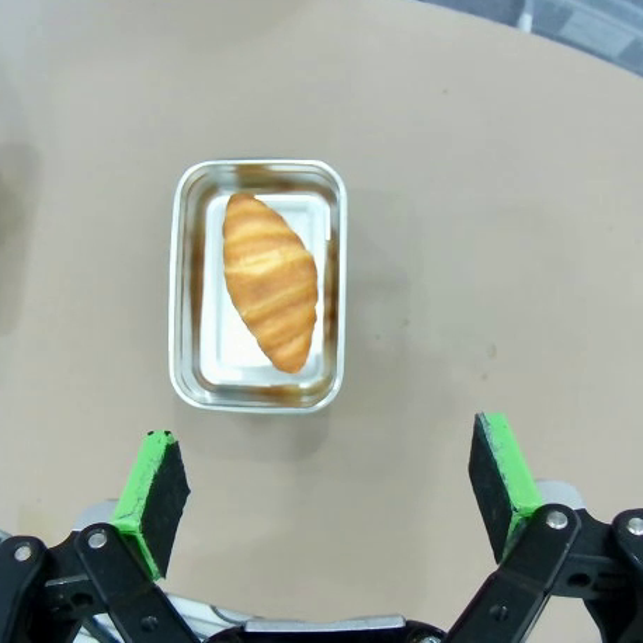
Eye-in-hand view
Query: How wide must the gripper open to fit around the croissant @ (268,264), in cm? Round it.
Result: I'd say 7 centimeters.
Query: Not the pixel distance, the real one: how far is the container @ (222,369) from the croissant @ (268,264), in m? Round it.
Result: 0.11 meters or so.
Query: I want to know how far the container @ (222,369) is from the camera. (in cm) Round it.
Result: Around 42 centimeters.
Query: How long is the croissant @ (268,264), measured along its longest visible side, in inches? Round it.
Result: It's about 5 inches long.
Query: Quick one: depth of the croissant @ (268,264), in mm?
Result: 366 millimeters from the camera.
